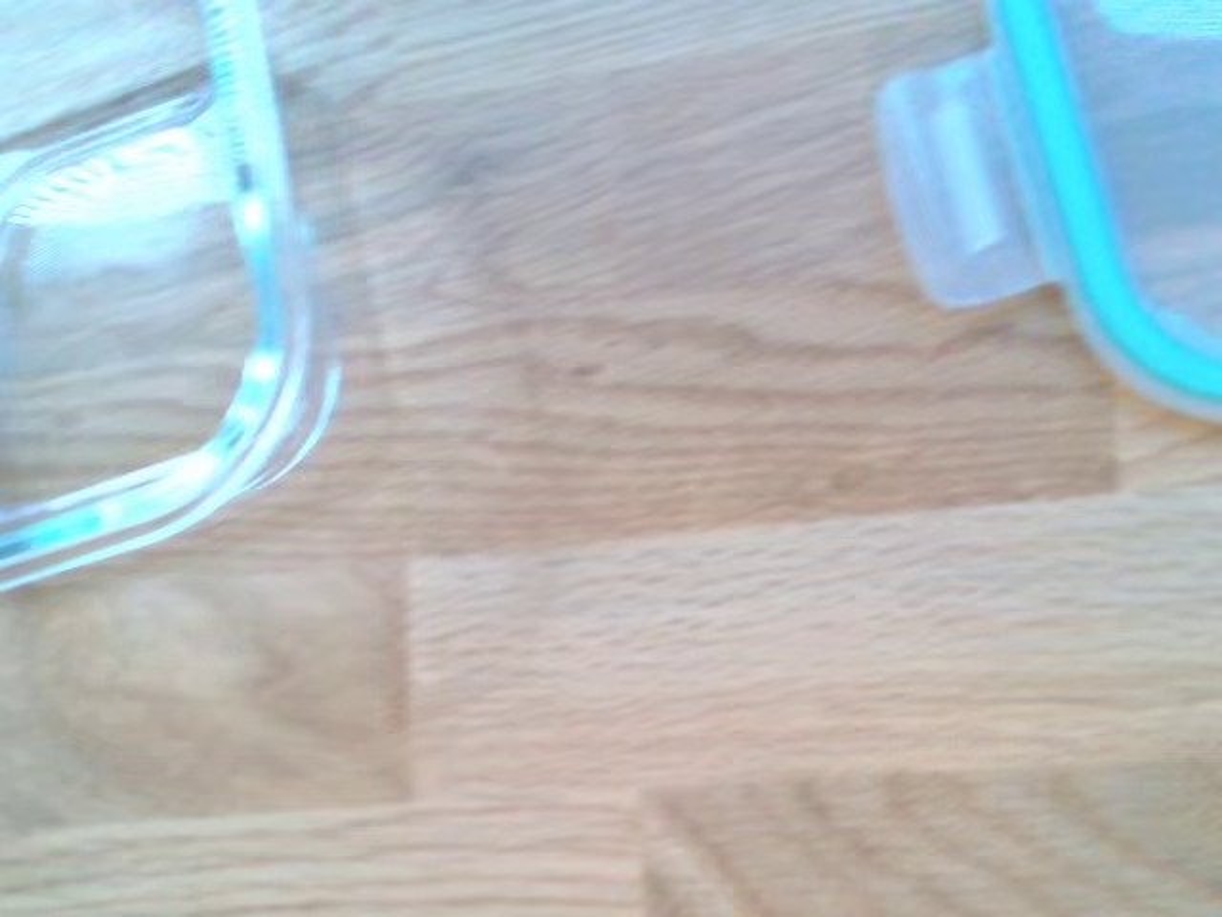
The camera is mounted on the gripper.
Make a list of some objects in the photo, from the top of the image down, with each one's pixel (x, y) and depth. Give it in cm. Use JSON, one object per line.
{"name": "clear plastic container lid", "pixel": [1079, 151], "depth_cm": 22.9}
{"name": "clear glass container", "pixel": [167, 352], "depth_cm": 26.5}

